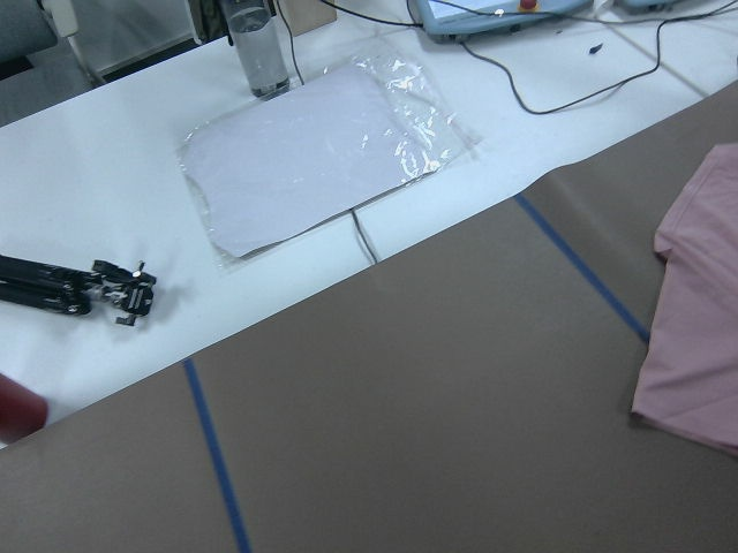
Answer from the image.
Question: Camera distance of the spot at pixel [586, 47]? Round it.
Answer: 90 centimetres.

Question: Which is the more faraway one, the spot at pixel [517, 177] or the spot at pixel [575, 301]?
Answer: The spot at pixel [517, 177].

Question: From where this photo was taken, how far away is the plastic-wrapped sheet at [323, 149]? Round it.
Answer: 84 centimetres.

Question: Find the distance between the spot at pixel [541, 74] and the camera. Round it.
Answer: 88 centimetres.

